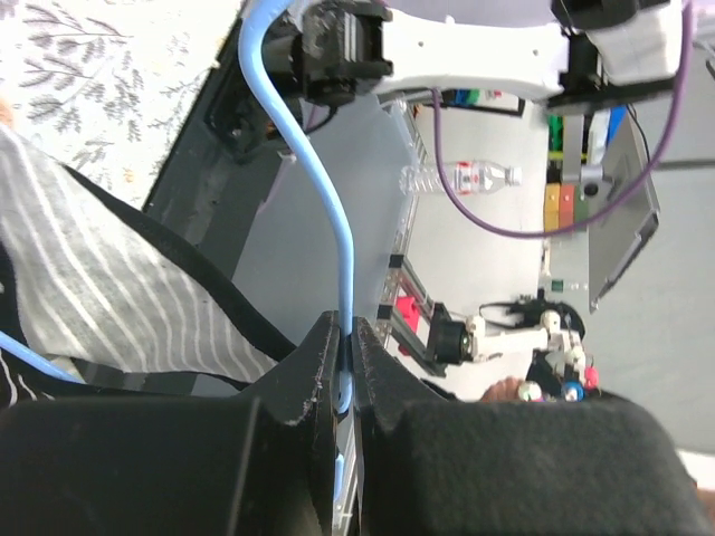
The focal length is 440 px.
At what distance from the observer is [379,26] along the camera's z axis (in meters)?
0.386

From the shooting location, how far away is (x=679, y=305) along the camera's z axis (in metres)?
2.112

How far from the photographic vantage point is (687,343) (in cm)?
204.2

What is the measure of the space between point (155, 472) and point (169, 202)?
38.5 centimetres

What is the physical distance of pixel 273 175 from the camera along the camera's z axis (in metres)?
0.509

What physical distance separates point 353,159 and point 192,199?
0.347m

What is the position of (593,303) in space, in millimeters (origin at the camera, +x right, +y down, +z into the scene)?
(380, 48, 675)

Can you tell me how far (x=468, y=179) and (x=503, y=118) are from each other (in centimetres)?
193.1

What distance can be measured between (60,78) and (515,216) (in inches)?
92.19

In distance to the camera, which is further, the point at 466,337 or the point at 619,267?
the point at 466,337

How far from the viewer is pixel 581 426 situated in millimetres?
33

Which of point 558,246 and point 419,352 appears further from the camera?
point 558,246

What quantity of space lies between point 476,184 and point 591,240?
0.229 m

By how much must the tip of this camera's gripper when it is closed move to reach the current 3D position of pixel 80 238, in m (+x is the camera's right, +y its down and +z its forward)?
(-0.102, -0.031, 0.018)

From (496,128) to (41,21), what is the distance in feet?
8.265

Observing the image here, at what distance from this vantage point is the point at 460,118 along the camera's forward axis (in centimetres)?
255.4

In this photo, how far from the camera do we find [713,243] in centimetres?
216.8

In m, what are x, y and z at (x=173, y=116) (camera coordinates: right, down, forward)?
(-0.152, -0.135, 0.379)

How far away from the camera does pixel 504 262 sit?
2.289 m

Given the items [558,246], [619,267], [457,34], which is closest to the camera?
[457,34]

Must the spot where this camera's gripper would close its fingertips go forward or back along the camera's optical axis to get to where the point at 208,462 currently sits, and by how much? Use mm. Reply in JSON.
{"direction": "back", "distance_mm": 114}

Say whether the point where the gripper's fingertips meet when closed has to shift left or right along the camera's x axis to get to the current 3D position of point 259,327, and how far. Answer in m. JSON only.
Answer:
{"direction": "left", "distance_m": 0.033}

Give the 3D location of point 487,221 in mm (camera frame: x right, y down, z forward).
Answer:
(757, -275, 2386)

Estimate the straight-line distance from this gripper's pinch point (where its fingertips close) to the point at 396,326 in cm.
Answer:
71.3

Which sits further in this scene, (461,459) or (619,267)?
(619,267)

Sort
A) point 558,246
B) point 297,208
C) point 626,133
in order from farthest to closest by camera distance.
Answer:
point 558,246, point 626,133, point 297,208

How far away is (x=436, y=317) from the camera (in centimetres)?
105.1
